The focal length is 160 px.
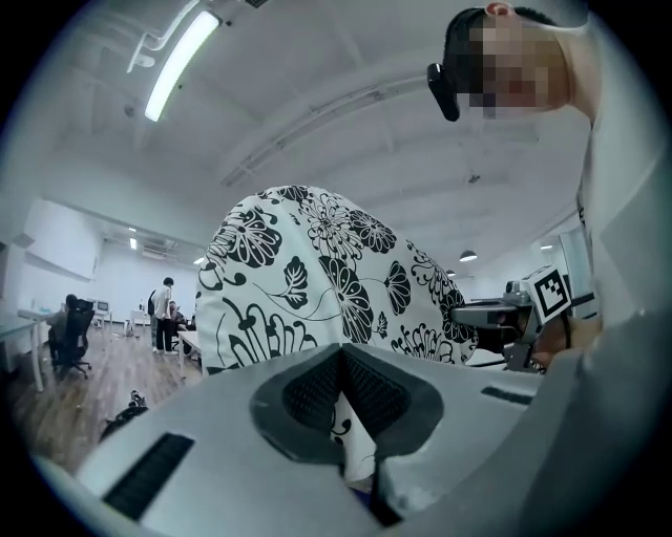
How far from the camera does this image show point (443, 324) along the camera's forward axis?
21.4 centimetres

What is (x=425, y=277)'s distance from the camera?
22.9 cm

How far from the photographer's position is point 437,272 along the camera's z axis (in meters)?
0.24

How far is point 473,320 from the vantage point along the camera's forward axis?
0.615 feet

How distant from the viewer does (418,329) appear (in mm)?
199

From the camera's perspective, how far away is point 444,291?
9.03 inches

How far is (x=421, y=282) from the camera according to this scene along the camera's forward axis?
22.3 centimetres

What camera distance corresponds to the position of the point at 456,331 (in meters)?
0.21
